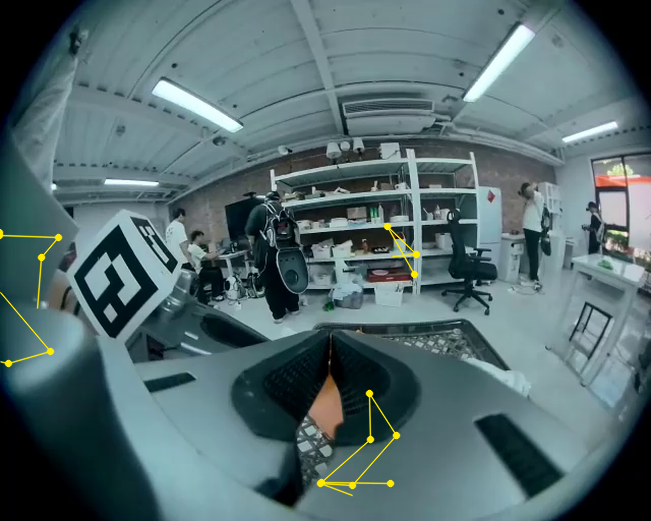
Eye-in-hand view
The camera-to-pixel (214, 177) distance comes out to 2.90 meters.
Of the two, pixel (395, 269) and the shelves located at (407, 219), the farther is pixel (395, 269).
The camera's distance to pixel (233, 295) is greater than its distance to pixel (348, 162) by 0.53 meters.
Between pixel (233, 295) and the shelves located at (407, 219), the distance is 3.10 meters.
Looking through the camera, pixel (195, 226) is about 3.45 meters away.
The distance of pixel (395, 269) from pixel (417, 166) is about 1.62 meters.
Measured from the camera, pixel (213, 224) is 3.27 meters away.
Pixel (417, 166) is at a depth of 1.87 meters.
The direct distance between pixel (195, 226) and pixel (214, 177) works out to 1.59 meters.
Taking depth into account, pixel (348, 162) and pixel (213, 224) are 3.47 meters apart.
